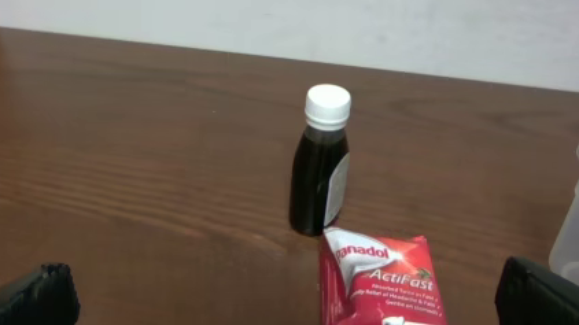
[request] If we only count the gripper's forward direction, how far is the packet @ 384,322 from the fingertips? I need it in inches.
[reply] Roughly 3.8 inches.
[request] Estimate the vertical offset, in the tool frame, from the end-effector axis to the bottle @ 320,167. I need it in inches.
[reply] Move 3.6 inches down.
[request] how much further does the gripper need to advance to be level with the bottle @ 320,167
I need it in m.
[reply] I'd say 0.196 metres.
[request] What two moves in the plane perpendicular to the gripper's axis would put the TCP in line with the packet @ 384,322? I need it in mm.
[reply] Move 59 millimetres right and 127 millimetres down.
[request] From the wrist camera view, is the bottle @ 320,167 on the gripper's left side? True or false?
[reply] False
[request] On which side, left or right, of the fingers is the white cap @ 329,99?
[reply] Going by the photo, right.
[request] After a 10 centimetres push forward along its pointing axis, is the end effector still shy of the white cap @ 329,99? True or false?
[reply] True
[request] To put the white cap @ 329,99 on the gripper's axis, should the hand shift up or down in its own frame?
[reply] It's down in the gripper's frame.
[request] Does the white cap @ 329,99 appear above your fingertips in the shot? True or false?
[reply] True.
